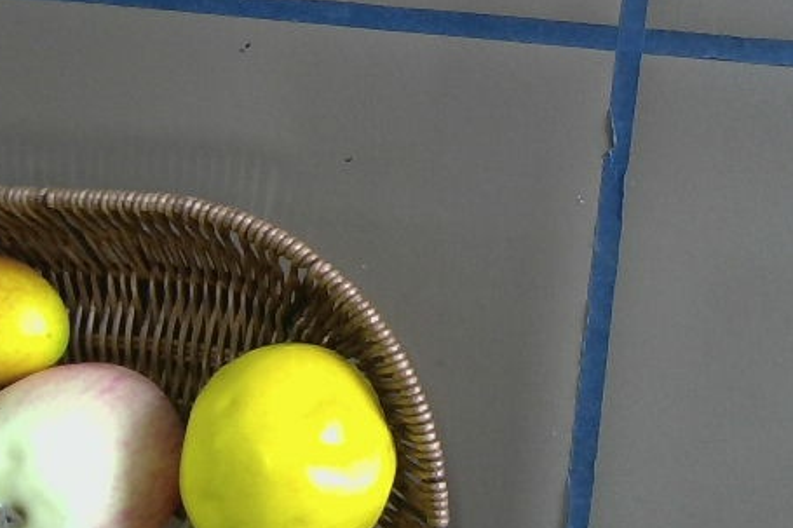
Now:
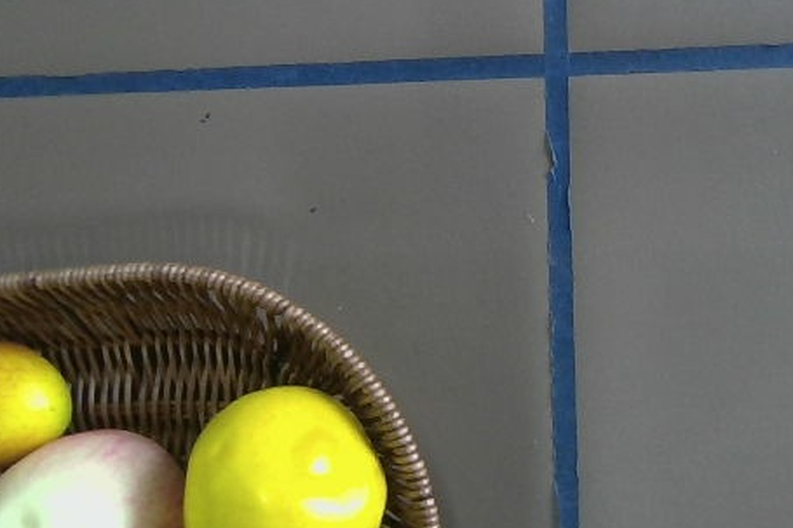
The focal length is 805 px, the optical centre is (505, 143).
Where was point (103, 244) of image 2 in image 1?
[120, 167]
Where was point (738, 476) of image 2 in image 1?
[763, 498]
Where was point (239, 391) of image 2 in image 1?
[248, 339]
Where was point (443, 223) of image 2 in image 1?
[486, 193]
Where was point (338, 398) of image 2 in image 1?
[354, 361]
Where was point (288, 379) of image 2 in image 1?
[301, 334]
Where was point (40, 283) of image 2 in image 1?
[52, 201]
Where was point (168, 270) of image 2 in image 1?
[190, 206]
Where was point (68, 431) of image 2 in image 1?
[63, 360]
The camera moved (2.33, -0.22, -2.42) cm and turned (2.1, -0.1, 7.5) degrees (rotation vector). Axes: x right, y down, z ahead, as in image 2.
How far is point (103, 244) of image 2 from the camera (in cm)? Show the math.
In image 1: (120, 167)
Lens distortion: small
Corrected for the turn = (120, 167) rotated by (-2.1, 0.1, -7.5) degrees = (129, 247)
Disparity in x = 129 − 103 = 26 px
Pixels from centre = 129 − 505 = -376 px
Depth = (focal length × move right − pixels from centre × move ahead) ÷ disparity = (805 × 2.33 − (-376) × (-2.42)) ÷ 26 = (1875.65 − 909.92) ÷ 26 = 965.73 ÷ 26 = 37.1 cm
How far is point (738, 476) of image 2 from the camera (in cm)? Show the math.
In image 1: (763, 498)
Lens distortion: small
Corrected for the turn = (763, 498) rotated by (-2.1, 0.1, -7.5) degrees = (816, 496)
Disparity in x = 816 − 738 = 78 px
Pixels from centre = 816 − 505 = 311 px
Depth = (focal length × move right − pixels from centre × move ahead) ÷ disparity = (805 × 2.33 − 311 × (-2.42)) ÷ 78 = (1875.65 − (-752.62)) ÷ 78 = 2628.27 ÷ 78 = 33.7 cm
